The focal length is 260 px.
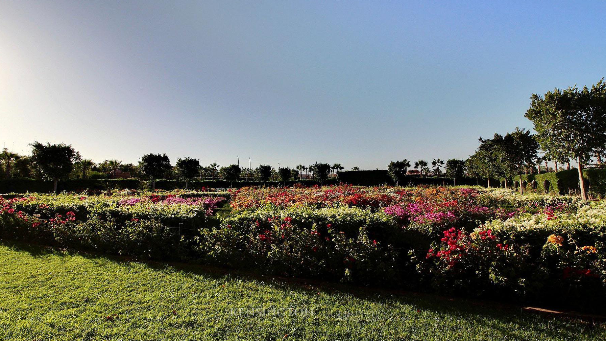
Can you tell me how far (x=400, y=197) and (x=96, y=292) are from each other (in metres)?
9.63

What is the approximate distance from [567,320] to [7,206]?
12639 millimetres

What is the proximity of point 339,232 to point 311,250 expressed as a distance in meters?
0.73

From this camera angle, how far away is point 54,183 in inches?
851

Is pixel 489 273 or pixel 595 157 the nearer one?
pixel 489 273

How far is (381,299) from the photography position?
11.2ft

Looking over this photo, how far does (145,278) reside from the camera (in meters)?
4.18

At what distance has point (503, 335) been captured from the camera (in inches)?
99.6

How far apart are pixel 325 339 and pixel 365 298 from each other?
3.53ft

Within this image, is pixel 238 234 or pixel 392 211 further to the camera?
pixel 392 211

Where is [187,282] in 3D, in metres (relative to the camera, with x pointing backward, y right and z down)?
(-4.01, -1.72, 1.69)

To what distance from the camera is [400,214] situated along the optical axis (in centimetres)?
615

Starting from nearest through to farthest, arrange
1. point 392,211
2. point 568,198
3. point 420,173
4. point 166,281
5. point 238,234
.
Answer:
point 166,281
point 238,234
point 392,211
point 568,198
point 420,173

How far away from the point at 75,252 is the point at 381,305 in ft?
20.4

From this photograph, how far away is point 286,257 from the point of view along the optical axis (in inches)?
166

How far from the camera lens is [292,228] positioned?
462cm

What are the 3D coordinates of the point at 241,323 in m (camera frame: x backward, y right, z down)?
(-2.86, -0.65, 1.65)

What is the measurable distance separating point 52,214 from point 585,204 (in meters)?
14.8

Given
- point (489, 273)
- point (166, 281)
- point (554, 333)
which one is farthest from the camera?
point (166, 281)

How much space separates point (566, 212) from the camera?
485 cm

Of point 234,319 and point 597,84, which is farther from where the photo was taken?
point 597,84

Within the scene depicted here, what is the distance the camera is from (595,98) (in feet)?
37.0

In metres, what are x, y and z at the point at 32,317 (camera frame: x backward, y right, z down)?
(-3.07, -3.04, 1.66)
